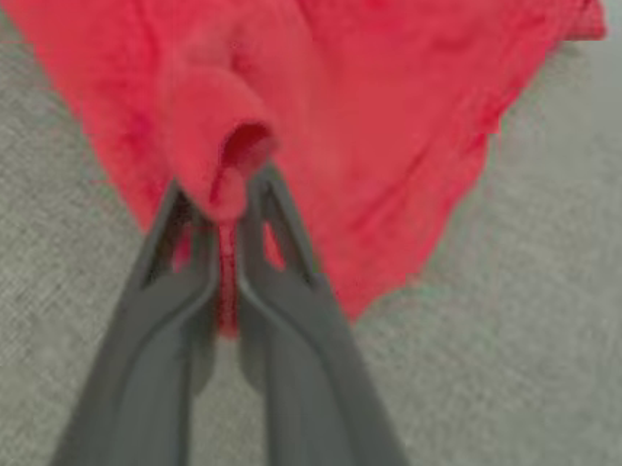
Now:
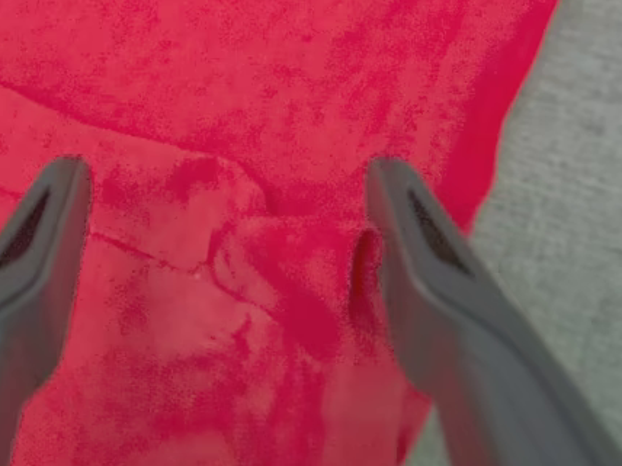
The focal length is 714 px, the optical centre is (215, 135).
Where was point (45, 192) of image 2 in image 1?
moved
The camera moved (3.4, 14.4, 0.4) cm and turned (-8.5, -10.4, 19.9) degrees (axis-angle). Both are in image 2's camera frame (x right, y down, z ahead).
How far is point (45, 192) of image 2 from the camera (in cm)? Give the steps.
Match in image 1: it moved, so can't triangulate
Depth by eye: about 10.0 cm
